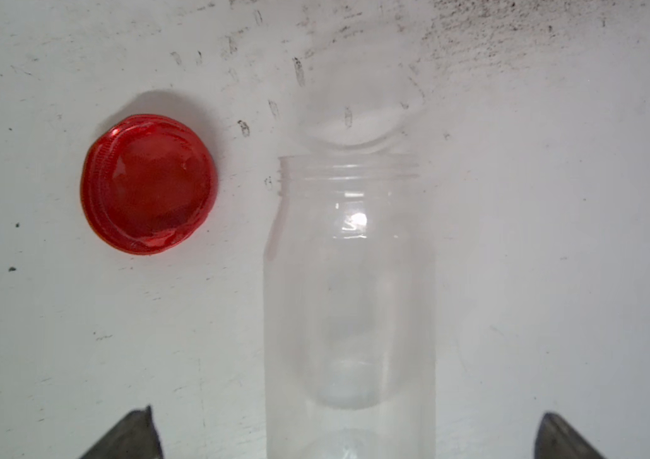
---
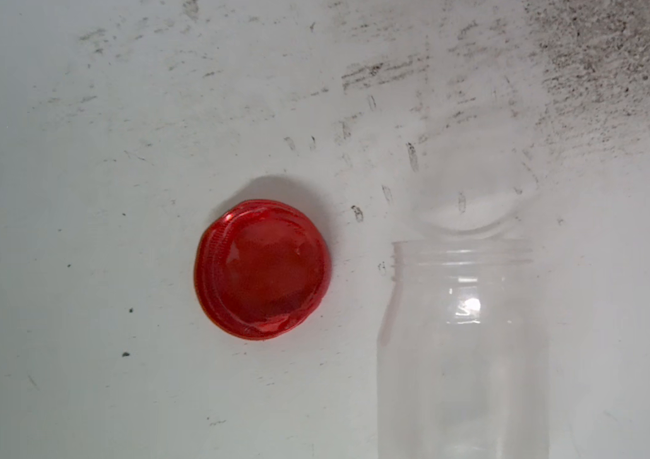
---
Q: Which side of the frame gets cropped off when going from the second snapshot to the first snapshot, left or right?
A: Left
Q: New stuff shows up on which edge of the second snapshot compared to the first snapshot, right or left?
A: Left
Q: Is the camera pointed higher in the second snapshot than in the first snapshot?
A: Yes
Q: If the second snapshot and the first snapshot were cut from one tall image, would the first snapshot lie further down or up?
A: Down
